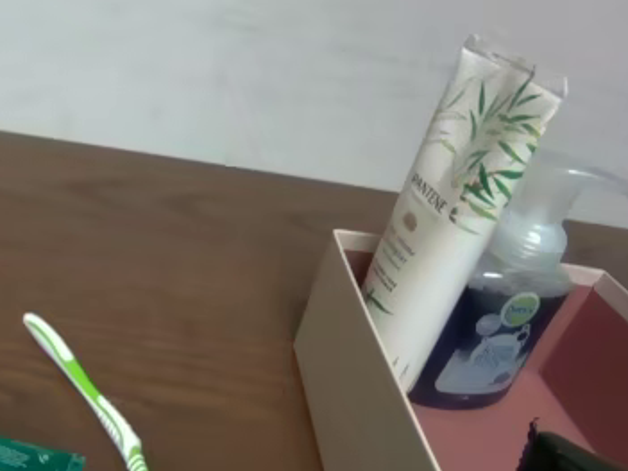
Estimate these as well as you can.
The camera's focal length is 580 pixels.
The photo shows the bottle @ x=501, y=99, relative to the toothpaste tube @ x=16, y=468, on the right.
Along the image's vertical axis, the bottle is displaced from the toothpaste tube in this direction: up.
